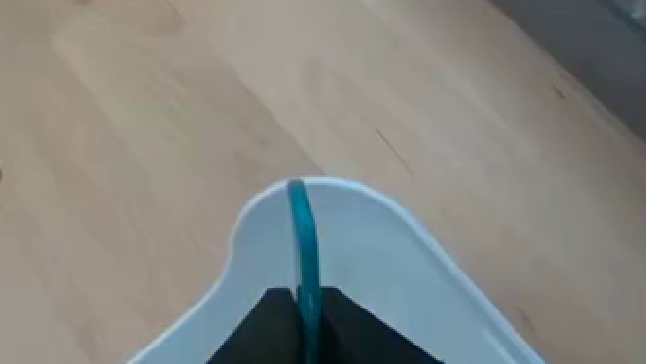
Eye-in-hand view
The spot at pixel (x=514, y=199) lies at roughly 18.0 centimeters from the camera.
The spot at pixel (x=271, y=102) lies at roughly 20.6 centimeters from the camera.
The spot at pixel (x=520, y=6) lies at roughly 17.5 centimeters from the camera.
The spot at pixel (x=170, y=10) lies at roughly 22.5 centimeters from the camera.
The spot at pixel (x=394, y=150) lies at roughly 19.1 centimeters from the camera.
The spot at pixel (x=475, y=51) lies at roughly 19.3 centimeters from the camera.
